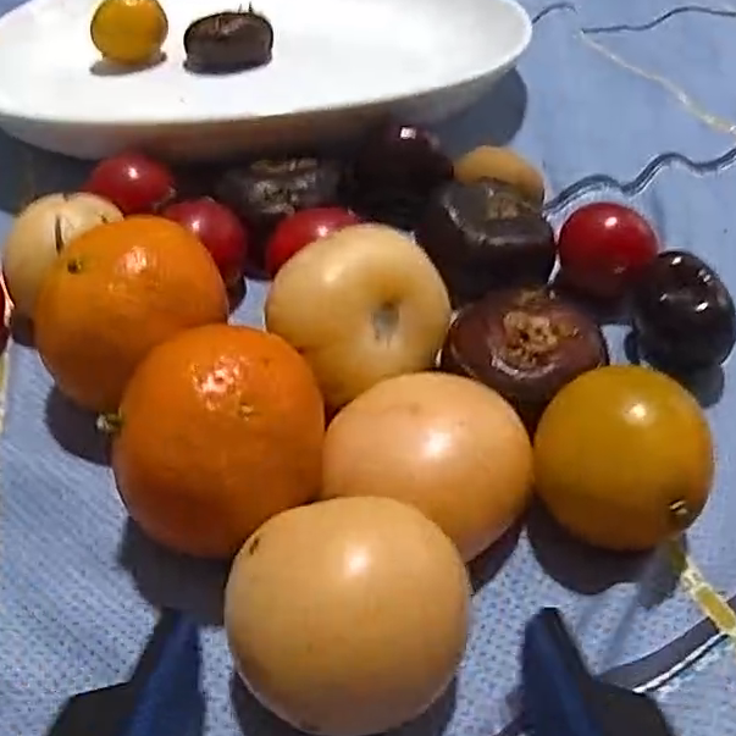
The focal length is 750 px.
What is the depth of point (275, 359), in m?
0.139
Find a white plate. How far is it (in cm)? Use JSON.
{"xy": [378, 37], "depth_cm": 33.9}
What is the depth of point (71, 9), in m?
0.331
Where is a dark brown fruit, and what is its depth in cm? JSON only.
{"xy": [487, 234], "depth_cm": 19.8}
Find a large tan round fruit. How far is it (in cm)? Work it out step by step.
Pixel: (352, 593)
Endpoints: (231, 646), (468, 588)
Size in pixels = √((468 − 231)² + (646 − 588)²) = 244 px
Physical size ≈ 3.8 cm
Distance from the camera = focal length × physical size / size in pixels = 750 × 3.8 / 244 = 11.7 cm
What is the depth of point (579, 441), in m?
0.139
